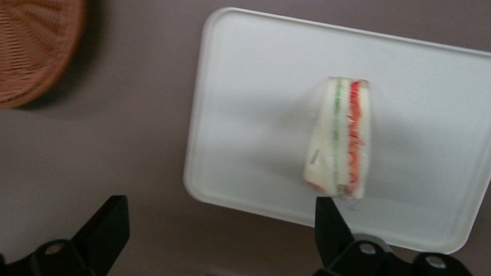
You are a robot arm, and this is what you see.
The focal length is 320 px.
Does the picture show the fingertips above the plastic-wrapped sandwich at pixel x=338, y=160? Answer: No.
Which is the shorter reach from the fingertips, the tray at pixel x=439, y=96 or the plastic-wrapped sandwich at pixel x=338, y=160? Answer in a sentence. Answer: The plastic-wrapped sandwich, it's closer.
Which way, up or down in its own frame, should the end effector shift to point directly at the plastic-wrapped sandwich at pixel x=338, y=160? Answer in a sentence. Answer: Shift down.
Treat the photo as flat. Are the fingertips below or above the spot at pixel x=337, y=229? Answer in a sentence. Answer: The fingertips appear above the spot at pixel x=337, y=229 in the photo.
